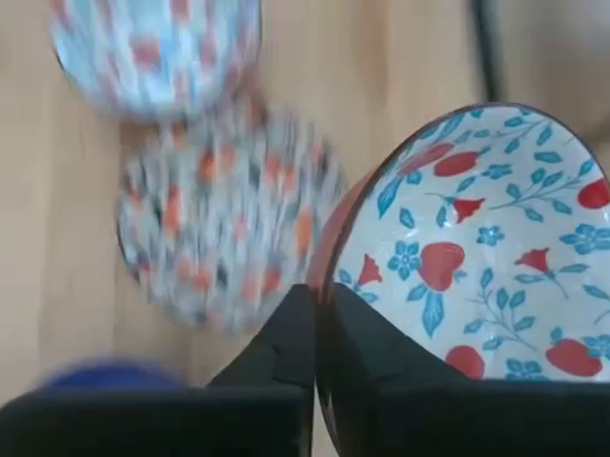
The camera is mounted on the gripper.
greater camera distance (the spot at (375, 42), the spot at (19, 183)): spot at (375, 42)
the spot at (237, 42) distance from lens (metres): 0.246
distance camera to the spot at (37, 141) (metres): 0.273
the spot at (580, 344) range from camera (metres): 0.145
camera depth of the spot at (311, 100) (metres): 0.299
